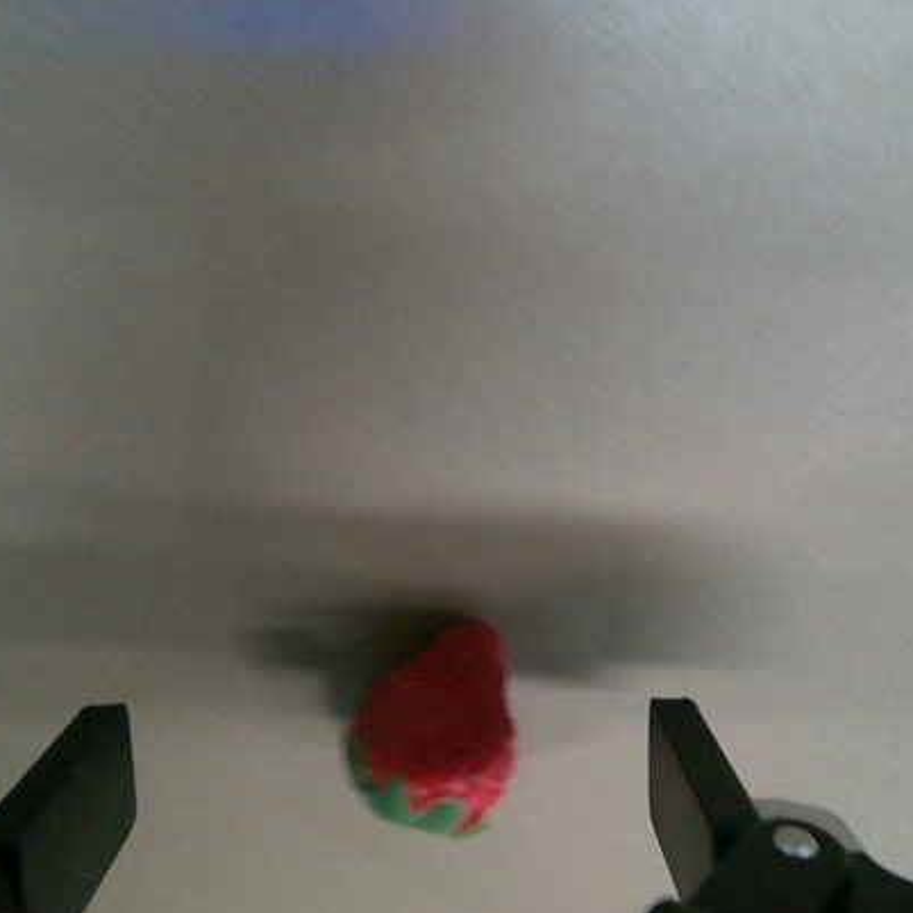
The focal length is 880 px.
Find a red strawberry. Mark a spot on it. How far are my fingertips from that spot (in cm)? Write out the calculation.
Where the fingertips would meet: at (393, 720), depth ≈ 16.4 cm
Red strawberry: at (432, 732), depth ≈ 15.2 cm
Ahead = object depth − fingertip depth = 15.2 − 16.4 = -1.2 cm
Right of the fingertips ≈ 0.8 cm
Down from the fingertips ≈ -0.2 cm
Straight-line distance = √(ahead² + right² + down²) = √((-1.2)² + 0.8² + (-0.2)²) = 1.5 cm
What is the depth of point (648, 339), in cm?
14.5
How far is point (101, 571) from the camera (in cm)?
16.2
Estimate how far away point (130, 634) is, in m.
0.168
